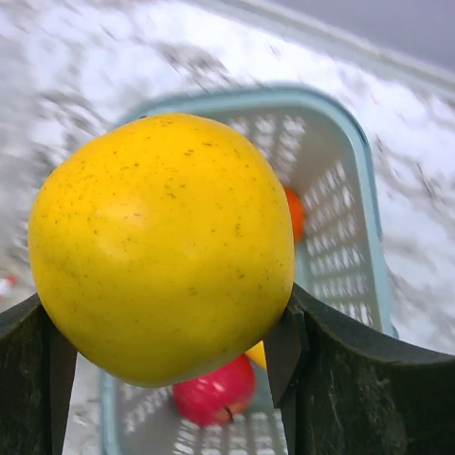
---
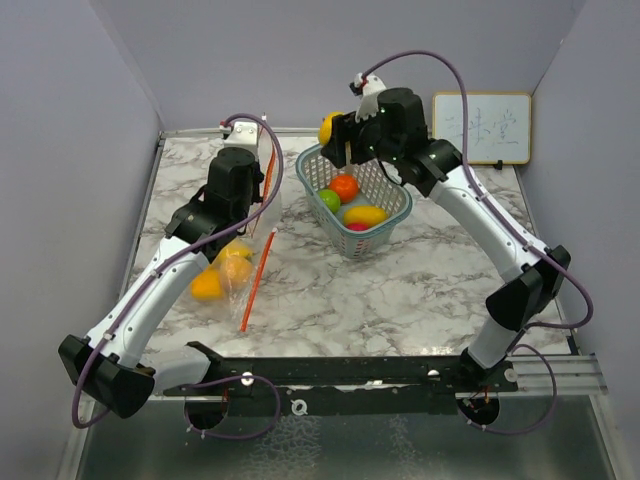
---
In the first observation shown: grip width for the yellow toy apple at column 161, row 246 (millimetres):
70
